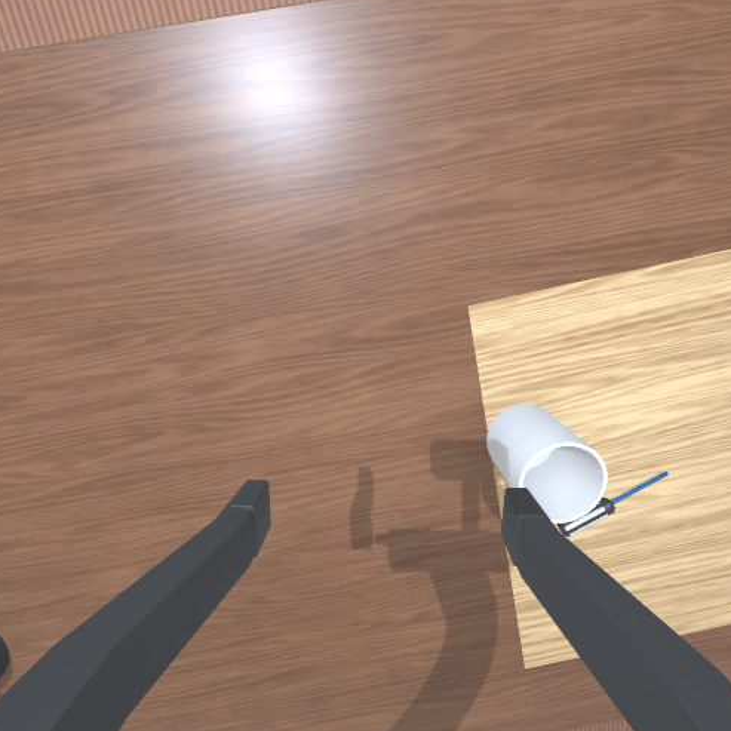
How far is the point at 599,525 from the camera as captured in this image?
398 mm

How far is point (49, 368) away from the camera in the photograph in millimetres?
353

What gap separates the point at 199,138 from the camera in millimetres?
306

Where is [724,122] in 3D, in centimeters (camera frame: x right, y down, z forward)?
(29.4, -19.9, 30.2)

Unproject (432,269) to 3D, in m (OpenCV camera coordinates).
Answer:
(0.058, -0.083, 0.332)

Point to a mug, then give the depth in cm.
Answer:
(555, 472), 35.3 cm

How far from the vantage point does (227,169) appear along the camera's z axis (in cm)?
31.2

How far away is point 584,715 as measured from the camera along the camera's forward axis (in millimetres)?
467

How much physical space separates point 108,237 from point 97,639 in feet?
1.039

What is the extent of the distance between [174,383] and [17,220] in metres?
0.173

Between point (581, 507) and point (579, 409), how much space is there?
0.318ft

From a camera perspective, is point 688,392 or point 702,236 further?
point 688,392

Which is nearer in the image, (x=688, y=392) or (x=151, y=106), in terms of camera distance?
(x=151, y=106)

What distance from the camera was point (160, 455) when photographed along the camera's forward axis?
14.79 inches

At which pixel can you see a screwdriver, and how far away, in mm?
(601, 510), 375 mm

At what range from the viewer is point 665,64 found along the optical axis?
11.47 inches

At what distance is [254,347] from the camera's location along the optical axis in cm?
34.9

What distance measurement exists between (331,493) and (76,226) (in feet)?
1.032
